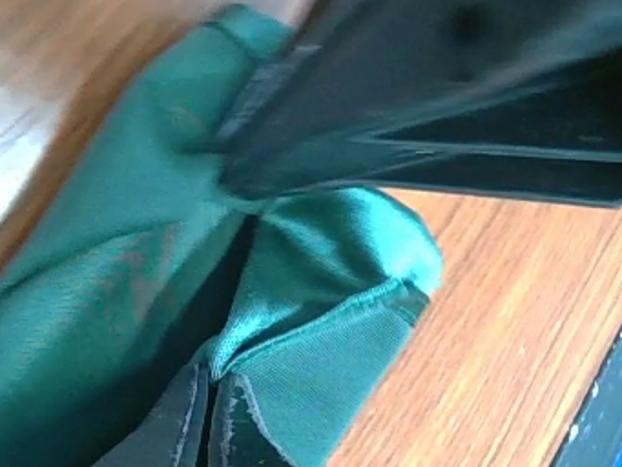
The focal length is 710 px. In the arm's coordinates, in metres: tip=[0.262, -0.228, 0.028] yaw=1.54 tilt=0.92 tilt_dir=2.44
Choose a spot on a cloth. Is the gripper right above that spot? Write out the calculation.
Cloth: pixel (150, 270)
Where the gripper would land: (163, 364)
Error right in the picture ≈ -0.008 m
Error up in the picture ≈ 0.024 m
Picture right, in the arm's axes = (cos(yaw), sin(yaw)) = (cos(1.54), sin(1.54)) = (0.031, 1.000)
Picture up, in the arm's axes = (-sin(yaw), cos(yaw)) = (-1.000, 0.031)
Move = error right * picture right + error up * picture up = -0.008 * (0.031, 1.000) + 0.024 * (-1.000, 0.031) = (-0.024, -0.007) m
Goal = tip + move = (0.262, -0.228) + (-0.024, -0.007) = (0.238, -0.235) m
Distance to move = sqrt((-0.024)^2 + (-0.007)^2) = 0.025 m
Lined up (within 0.02 m)? 0.025 >= 0.02, so no
